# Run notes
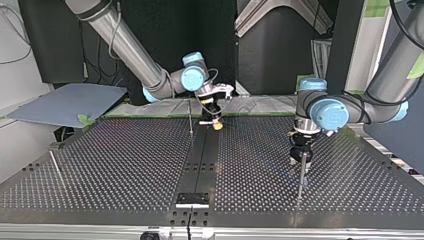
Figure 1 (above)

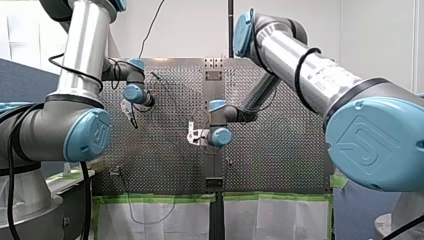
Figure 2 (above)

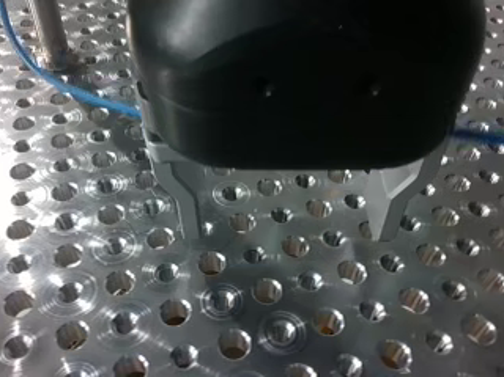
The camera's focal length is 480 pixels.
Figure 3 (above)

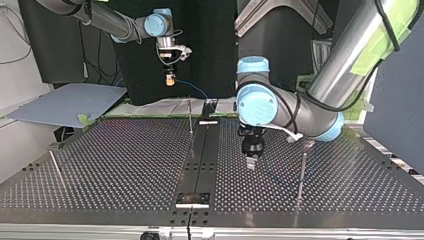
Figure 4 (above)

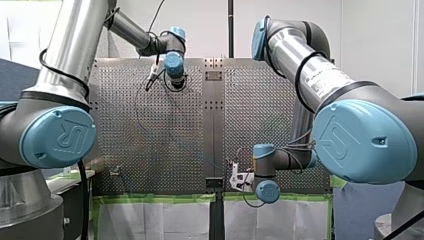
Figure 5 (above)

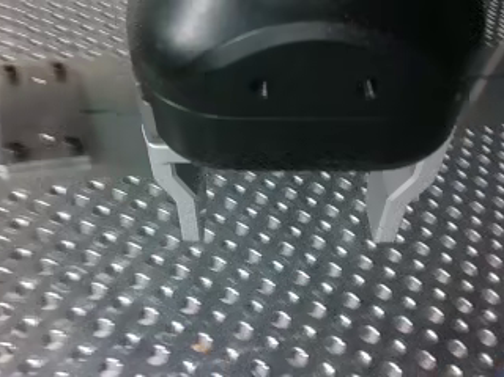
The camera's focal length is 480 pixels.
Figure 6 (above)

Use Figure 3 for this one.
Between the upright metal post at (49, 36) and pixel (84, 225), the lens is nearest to pixel (84, 225).
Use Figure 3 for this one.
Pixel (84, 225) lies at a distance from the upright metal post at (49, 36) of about 9.8 cm.
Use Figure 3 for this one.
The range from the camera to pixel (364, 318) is 14.1 cm.
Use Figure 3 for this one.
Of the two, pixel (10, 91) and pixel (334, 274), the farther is pixel (10, 91).
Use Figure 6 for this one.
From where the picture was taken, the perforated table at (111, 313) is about 22.0 cm away.
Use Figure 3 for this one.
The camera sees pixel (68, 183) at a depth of 17.4 cm.
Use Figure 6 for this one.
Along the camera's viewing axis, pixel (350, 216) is 29.0 cm out.
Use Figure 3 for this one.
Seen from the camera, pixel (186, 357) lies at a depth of 13.1 cm.
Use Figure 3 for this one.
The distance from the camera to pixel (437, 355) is 13.4 cm.
